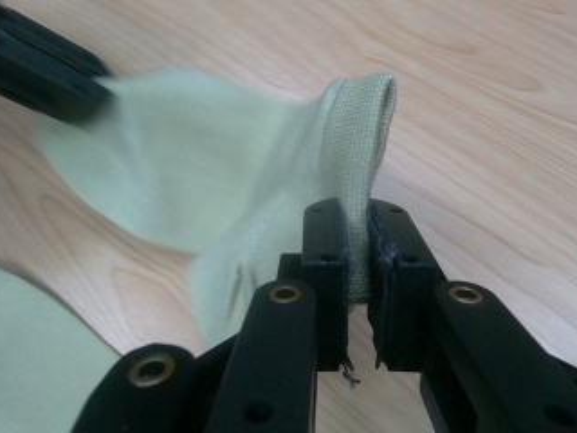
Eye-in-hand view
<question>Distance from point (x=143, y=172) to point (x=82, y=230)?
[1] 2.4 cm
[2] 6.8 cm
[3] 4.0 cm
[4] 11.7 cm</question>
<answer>3</answer>
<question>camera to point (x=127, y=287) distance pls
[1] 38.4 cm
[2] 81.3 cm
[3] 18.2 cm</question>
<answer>3</answer>
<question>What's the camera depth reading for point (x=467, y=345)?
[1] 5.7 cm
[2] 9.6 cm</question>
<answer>1</answer>
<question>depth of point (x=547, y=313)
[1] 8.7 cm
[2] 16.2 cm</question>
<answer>2</answer>
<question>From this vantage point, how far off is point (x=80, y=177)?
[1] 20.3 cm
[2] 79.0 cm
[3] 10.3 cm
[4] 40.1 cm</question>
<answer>1</answer>
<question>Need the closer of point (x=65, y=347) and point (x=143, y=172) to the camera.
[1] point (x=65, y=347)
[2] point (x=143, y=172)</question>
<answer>1</answer>
